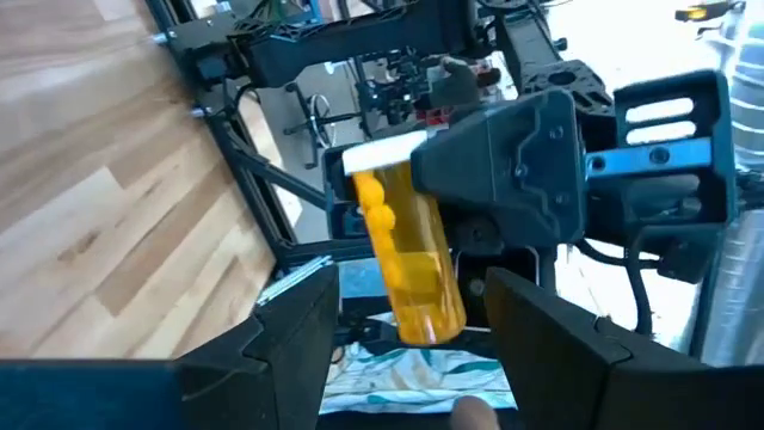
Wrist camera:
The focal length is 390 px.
Which horizontal and vertical shift centers the end effector on the orange medicine bottle in centimetres? Use signs: + is right and up. -0.4, 0.6
How far should the end effector advance along its axis to be level with the orange medicine bottle in centimetres? 4.3
